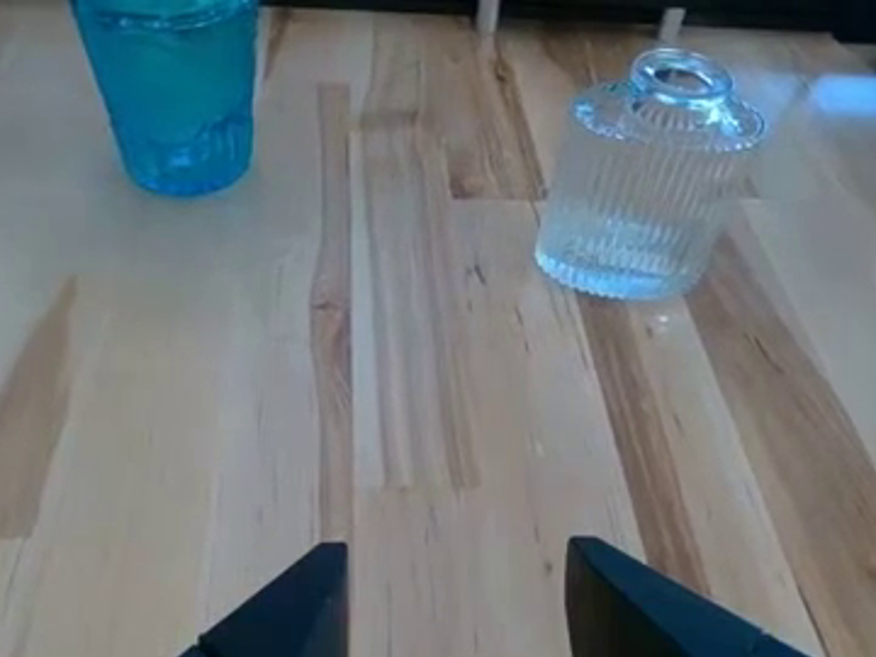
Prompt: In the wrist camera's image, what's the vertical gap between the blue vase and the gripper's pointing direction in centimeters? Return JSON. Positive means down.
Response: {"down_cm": -8.8}

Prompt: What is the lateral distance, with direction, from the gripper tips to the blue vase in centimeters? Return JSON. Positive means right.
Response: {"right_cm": -8.8}

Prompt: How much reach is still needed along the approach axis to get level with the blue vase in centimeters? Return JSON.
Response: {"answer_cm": 21.9}

